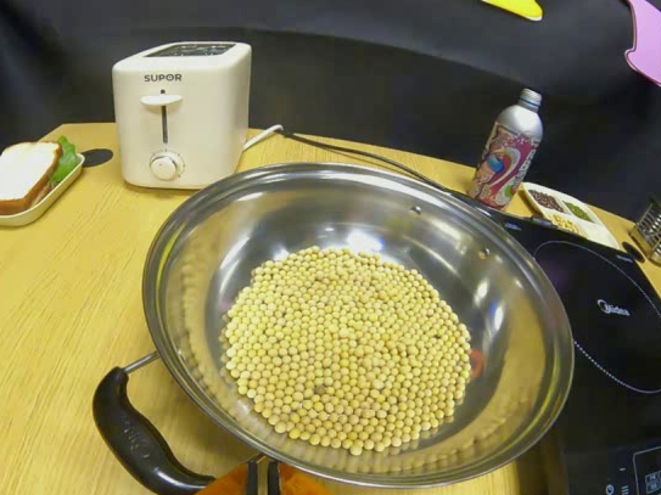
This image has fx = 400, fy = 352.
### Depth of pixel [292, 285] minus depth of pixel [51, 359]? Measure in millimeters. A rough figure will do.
~83 mm

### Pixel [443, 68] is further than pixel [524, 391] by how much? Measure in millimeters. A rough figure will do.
~408 mm

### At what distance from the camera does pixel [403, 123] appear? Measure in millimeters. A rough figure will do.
~673 mm

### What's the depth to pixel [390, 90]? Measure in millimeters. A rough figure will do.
~636 mm

